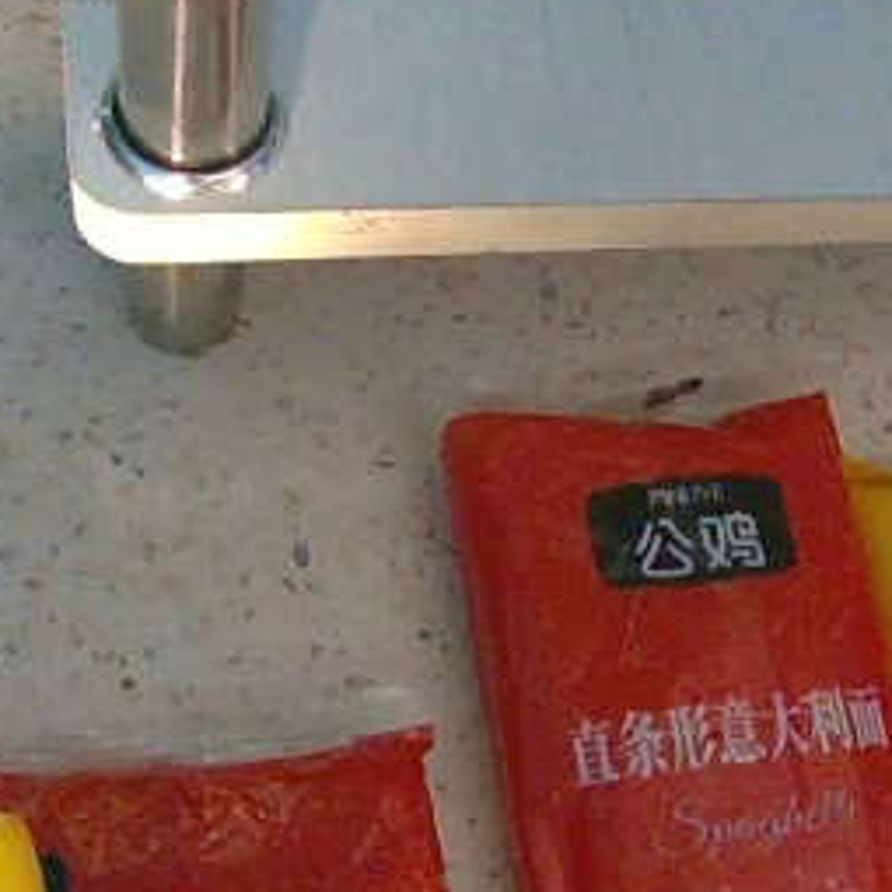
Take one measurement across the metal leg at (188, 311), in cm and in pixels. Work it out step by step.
Actual span ≈ 2.1 cm
Edges: (131, 311), (236, 311)
Span in pixels = 236 − 131 = 105 px
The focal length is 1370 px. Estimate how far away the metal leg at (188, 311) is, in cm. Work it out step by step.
Distance from the camera = focal length × actual span ÷ span in pixels = 1370 × 2.1 ÷ 105 = 27.4 cm
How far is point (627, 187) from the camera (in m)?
0.250
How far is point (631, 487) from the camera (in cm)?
26.2
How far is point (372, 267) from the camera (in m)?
0.304
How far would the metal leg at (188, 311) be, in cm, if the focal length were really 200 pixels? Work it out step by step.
Distance from the camera = focal length × actual span ÷ span in pixels = 200 × 2.1 ÷ 105 = 4.0 cm
